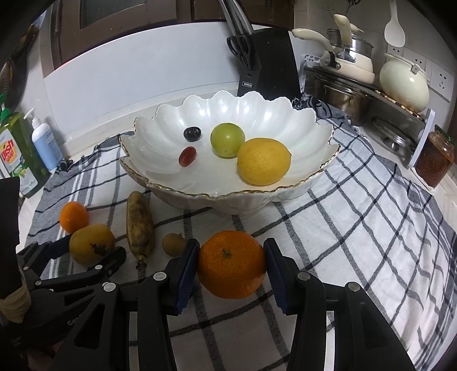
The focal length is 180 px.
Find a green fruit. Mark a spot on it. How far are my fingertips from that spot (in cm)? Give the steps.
Where the fingertips would meet: at (232, 244), depth ≈ 12.9 cm
Green fruit: at (228, 140), depth ≈ 22.5 cm
Forward = object depth - fingertip depth = 22.5 - 12.9 = 9.6 cm
Right of the fingertips ≈ -0.5 cm
Down from the fingertips ≈ -11.0 cm
Total distance = √(forward² + right² + down²) = √(9.6² + (-0.5)² + (-11.0)²) = 14.6 cm
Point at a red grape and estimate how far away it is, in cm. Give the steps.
Pixel: (188, 156)
Opposite edges: (179, 164), (195, 148)
Size in the image = √((195 - 179)² + (164 - 148)²) = 23 px
Actual size ≈ 3.1 cm
Depth = focal length · actual size / size in the image = 180 · 3.1 / 23 = 24.3 cm
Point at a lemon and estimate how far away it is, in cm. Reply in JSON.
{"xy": [263, 161], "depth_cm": 18.0}
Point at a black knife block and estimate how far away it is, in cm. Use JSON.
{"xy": [268, 66], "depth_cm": 30.8}
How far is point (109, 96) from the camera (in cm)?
30.2
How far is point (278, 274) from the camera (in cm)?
7.7
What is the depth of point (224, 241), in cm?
10.5
